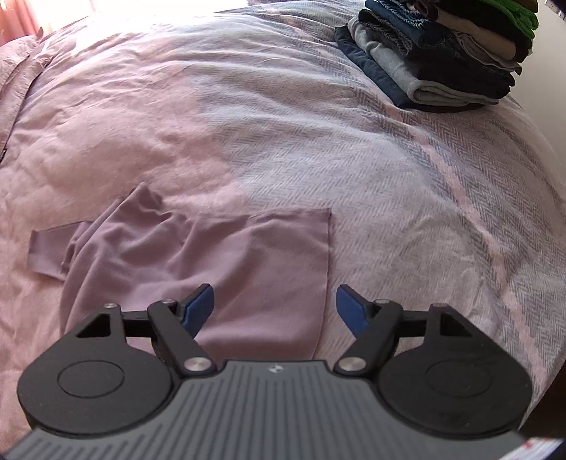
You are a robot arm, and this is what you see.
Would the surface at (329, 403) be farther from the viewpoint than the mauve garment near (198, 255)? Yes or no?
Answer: No
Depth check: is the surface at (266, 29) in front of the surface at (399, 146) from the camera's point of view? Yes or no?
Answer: No
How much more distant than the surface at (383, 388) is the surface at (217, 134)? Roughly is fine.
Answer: I'd say 25 centimetres.
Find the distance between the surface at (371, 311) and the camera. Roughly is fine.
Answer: Looks like 10 centimetres.
